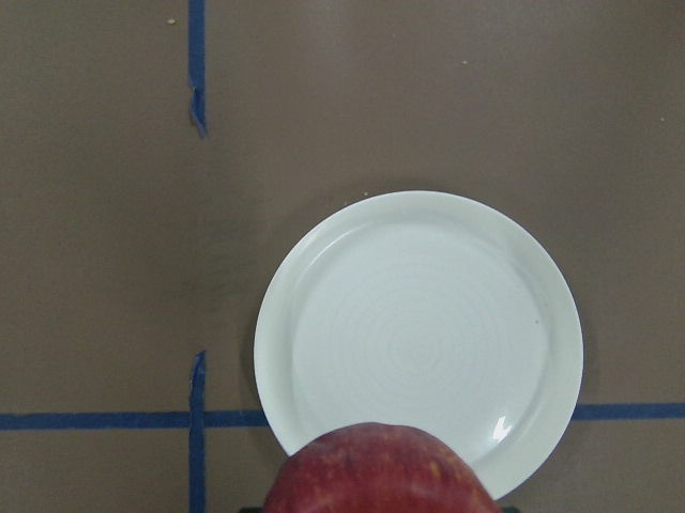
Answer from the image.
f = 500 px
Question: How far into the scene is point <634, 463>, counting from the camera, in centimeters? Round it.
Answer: around 30 cm

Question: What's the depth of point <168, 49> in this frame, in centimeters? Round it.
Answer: around 30 cm

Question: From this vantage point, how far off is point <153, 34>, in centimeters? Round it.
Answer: around 30 cm

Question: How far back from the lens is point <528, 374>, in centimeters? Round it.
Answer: around 29 cm

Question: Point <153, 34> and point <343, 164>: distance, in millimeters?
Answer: around 139 mm

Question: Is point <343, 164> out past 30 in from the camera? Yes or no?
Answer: no

